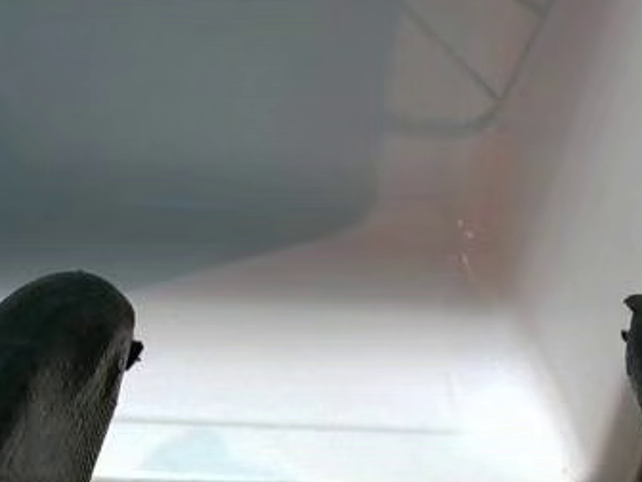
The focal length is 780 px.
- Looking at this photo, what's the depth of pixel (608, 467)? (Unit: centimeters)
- ~25.3 centimetres
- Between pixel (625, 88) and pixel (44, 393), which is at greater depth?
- pixel (625, 88)
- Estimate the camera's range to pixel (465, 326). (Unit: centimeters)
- ~35.0 centimetres
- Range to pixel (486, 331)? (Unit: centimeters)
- ~34.7 centimetres
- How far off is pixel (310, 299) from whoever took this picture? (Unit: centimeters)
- ~36.8 centimetres
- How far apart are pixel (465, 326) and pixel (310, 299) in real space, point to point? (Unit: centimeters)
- ~7.4 centimetres
